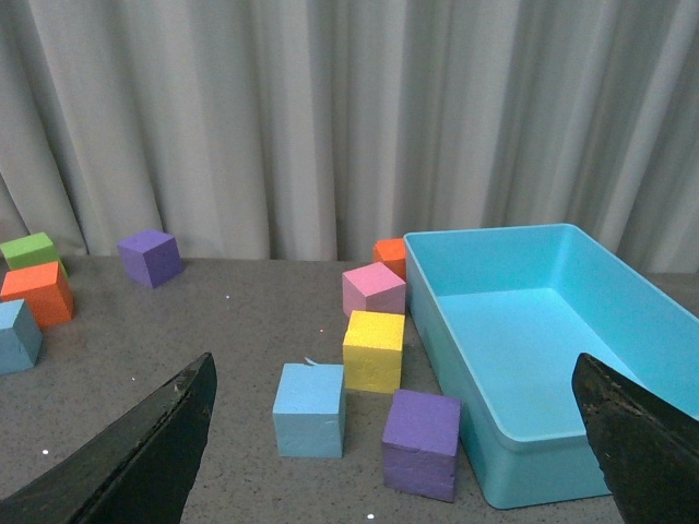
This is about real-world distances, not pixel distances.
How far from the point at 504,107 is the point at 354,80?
20.7 centimetres

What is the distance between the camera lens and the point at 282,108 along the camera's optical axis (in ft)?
1.964

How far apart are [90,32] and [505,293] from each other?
25.00 inches

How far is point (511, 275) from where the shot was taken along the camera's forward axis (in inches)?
23.69

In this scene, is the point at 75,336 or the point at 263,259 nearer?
the point at 75,336

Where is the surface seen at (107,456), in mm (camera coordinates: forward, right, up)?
(69, -39, -30)

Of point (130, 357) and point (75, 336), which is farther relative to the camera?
point (75, 336)

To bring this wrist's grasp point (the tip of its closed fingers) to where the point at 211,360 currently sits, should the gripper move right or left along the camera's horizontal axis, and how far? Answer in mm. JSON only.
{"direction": "left", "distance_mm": 40}

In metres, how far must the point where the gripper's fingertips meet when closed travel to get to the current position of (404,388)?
0.380

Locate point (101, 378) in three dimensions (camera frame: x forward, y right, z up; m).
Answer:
(0.478, -0.276, -0.123)

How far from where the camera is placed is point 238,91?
576 millimetres

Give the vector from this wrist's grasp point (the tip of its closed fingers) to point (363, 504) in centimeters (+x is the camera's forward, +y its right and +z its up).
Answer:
(25.1, 0.3, -17.0)

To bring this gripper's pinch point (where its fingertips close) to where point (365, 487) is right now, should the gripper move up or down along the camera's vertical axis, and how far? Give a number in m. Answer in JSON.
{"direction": "down", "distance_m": 0.163}

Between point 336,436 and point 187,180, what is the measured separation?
1.526ft

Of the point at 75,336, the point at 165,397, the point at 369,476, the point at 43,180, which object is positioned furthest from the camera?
the point at 43,180

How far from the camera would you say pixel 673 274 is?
2.108 ft

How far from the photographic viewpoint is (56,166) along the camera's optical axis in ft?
2.146

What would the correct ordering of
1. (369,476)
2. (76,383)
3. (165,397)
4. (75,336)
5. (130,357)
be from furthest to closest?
(75,336) > (130,357) > (76,383) > (369,476) > (165,397)

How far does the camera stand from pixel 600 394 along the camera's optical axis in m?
0.088

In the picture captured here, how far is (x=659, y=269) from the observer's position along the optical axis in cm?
67.8

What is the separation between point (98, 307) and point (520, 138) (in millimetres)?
653

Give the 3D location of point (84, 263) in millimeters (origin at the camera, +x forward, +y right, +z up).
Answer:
(698, -429, 6)

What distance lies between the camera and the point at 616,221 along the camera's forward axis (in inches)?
25.85

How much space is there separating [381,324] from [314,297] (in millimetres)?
179

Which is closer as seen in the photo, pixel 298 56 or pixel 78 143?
pixel 298 56

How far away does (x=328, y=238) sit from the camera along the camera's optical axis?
0.689m

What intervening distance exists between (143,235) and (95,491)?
2.136 feet
